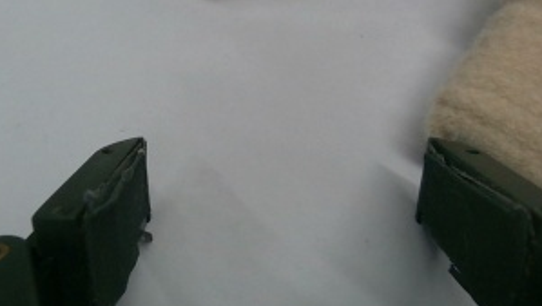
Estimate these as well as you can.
- Please identify which of the surface at 225,6 and the surface at 314,158 is nearest the camera.
- The surface at 314,158.
- Give the depth of the surface at 359,256 relative to the camera.
- 10.6cm.
- Check if the surface at 405,105 is closer to camera than the surface at 450,6.
- Yes.
- How far apart are the surface at 405,105 and the surface at 272,114 in real space, point to point?
- 4.2cm.
- Q: distance between the surface at 135,129 and the surface at 225,6?
- 5.8cm.
- Estimate how far from the lens the surface at 135,129 is.
- 11.9cm.
